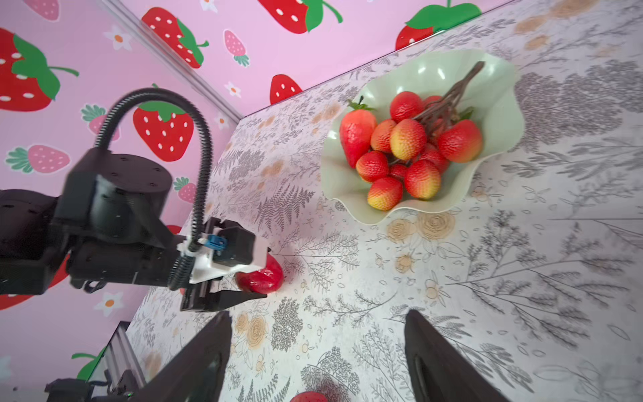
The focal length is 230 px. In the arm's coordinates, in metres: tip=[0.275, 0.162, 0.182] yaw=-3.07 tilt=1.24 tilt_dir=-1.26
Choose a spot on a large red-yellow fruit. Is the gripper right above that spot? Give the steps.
Large red-yellow fruit: at (458, 141)
Spot straight below the gripper: (425, 361)
Gap right in the image ~ 0.098 m
Gap up in the image ~ 0.159 m
Image right, in the arm's axes = (cos(yaw), sin(yaw)) = (cos(-3.07), sin(-3.07)) = (-0.997, -0.072)
Image up, in the arm's axes = (-sin(yaw), cos(yaw)) = (0.072, -0.997)
Move = gap right * image right + gap up * image up = 0.098 * (-0.997, -0.072) + 0.159 * (0.072, -0.997) = (-0.086, -0.166) m
New position = tip + move = (0.275, 0.162) + (-0.086, -0.166) = (0.189, -0.004) m
Length of the move = sqrt((-0.086)**2 + (-0.166)**2) = 0.187 m
Lined up (within 0.02 m)? 0.187 >= 0.02, so no
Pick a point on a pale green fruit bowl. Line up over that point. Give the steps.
Pale green fruit bowl: at (427, 76)
Spot straight below the gripper: (425, 361)
Gap right in the image ~ 0.107 m
Gap up in the image ~ 0.289 m
Image right, in the arm's axes = (cos(yaw), sin(yaw)) = (cos(-3.07), sin(-3.07)) = (-0.997, -0.072)
Image up, in the arm's axes = (-sin(yaw), cos(yaw)) = (0.072, -0.997)
Move = gap right * image right + gap up * image up = 0.107 * (-0.997, -0.072) + 0.289 * (0.072, -0.997) = (-0.086, -0.296) m
New position = tip + move = (0.275, 0.162) + (-0.086, -0.296) = (0.189, -0.134) m
Length of the move = sqrt((-0.086)**2 + (-0.296)**2) = 0.308 m
Lined up before the move (within 0.02 m)? 0.308 >= 0.02, so no
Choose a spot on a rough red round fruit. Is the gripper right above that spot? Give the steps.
Rough red round fruit: at (264, 281)
Spot straight below the gripper: (425, 361)
Gap right in the image ~ -0.165 m
Gap up in the image ~ 0.088 m
Image right, in the arm's axes = (cos(yaw), sin(yaw)) = (cos(-3.07), sin(-3.07)) = (-0.997, -0.072)
Image up, in the arm's axes = (-sin(yaw), cos(yaw)) = (0.072, -0.997)
Move = gap right * image right + gap up * image up = -0.165 * (-0.997, -0.072) + 0.088 * (0.072, -0.997) = (0.171, -0.076) m
New position = tip + move = (0.275, 0.162) + (0.171, -0.076) = (0.446, 0.086) m
Length of the move = sqrt(0.171**2 + (-0.076)**2) = 0.187 m
Lined up (within 0.02 m)? 0.187 >= 0.02, so no
